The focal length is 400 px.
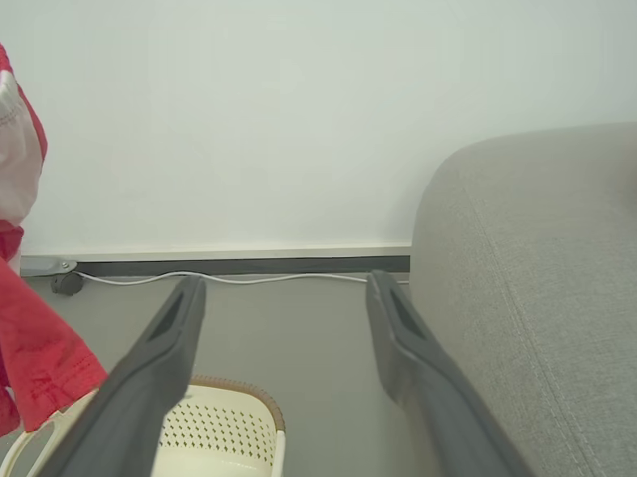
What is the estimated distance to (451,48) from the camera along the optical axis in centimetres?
60.7

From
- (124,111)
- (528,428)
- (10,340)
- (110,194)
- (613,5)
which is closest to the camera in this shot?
(10,340)

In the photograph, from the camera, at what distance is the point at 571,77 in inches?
24.48

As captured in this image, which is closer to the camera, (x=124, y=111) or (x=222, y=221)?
(x=124, y=111)

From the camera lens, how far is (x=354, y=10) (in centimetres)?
58.3

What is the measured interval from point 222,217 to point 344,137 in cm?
30.1

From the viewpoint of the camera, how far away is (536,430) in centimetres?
24.1

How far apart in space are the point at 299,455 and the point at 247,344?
23.4 centimetres

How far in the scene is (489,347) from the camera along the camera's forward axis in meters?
0.307

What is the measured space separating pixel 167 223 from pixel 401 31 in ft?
1.889

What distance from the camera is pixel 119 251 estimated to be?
35.35 inches

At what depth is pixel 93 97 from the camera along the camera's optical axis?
2.226 feet

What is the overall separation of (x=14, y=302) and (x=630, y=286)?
0.360 metres

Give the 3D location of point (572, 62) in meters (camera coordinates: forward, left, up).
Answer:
(0.609, -0.364, 0.254)

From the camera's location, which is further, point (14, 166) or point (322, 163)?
point (322, 163)

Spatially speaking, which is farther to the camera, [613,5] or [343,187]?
[343,187]

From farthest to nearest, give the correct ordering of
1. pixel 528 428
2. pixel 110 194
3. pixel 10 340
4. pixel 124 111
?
1. pixel 110 194
2. pixel 124 111
3. pixel 528 428
4. pixel 10 340

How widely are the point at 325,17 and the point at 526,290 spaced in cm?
47.9

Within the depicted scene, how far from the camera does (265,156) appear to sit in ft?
2.397

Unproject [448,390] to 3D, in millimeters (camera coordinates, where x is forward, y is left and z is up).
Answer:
(74, -23, -28)

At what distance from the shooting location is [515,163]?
448mm

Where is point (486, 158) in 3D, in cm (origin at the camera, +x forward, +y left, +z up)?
(48.3, -19.1, 9.2)

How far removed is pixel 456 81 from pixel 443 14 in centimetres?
9.8
